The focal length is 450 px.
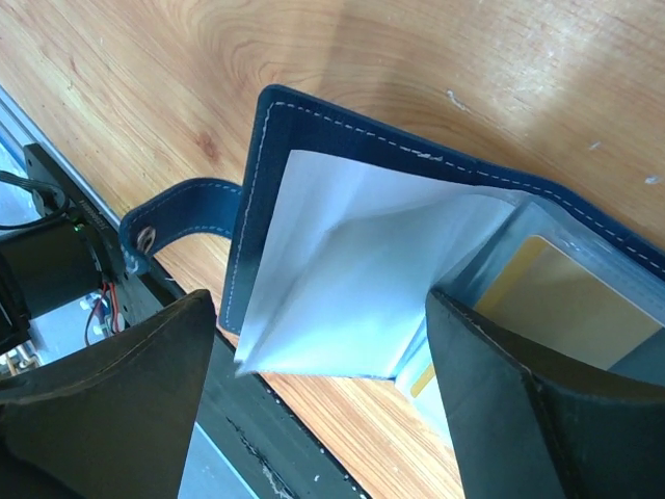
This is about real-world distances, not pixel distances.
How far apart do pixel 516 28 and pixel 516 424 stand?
0.299 feet

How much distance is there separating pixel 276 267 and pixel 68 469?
0.071m

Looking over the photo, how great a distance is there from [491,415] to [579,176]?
6.4 cm

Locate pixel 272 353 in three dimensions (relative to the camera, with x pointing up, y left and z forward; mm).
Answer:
(-34, 19, 144)

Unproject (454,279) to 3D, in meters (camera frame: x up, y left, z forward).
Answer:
(-0.009, -0.037, 0.134)

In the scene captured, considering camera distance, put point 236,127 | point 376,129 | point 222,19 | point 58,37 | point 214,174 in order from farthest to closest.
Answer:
point 58,37
point 214,174
point 236,127
point 222,19
point 376,129

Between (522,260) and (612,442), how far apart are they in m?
0.070

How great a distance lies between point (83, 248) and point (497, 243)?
29.3 centimetres

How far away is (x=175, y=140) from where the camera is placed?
226 mm

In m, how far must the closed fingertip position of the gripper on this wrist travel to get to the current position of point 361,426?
0.102

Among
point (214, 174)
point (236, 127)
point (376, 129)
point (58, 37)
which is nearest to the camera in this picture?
point (376, 129)

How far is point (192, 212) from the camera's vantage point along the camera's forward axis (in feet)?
0.456

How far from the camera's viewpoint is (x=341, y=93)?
0.149 m

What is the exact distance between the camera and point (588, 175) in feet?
0.367

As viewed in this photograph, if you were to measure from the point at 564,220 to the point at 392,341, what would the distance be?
0.066m

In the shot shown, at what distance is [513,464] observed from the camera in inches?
3.35

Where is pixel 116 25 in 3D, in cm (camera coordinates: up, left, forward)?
(11.2, 10.8, 21.9)

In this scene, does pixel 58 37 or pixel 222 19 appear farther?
pixel 58 37

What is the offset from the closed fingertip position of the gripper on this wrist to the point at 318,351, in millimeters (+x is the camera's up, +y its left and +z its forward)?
(-17, -4, -1)

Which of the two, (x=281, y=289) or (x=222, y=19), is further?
(x=222, y=19)

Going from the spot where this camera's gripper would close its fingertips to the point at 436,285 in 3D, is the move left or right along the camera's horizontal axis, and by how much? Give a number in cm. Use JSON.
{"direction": "right", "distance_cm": 4.0}

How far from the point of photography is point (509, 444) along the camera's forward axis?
0.086m

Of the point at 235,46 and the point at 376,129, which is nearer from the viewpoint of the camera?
the point at 376,129

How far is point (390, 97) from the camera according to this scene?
0.455ft

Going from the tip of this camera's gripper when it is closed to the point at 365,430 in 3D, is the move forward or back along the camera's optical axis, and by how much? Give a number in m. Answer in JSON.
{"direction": "forward", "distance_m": 0.069}

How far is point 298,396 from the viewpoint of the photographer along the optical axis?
0.247 m

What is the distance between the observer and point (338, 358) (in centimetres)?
15.2
